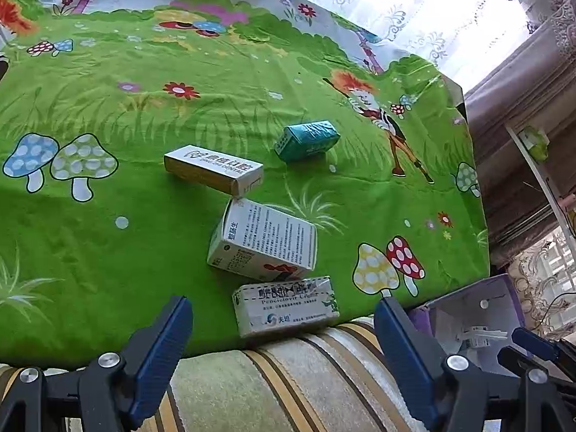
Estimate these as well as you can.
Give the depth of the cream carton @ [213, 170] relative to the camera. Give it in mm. Approximately 207mm.
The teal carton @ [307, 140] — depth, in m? Approximately 0.295m.
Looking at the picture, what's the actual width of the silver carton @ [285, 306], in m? Approximately 0.034m.
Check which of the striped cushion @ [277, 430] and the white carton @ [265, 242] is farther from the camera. The white carton.
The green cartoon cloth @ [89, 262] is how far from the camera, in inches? Approximately 6.9in.
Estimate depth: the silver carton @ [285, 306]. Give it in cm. Approximately 20.1cm.
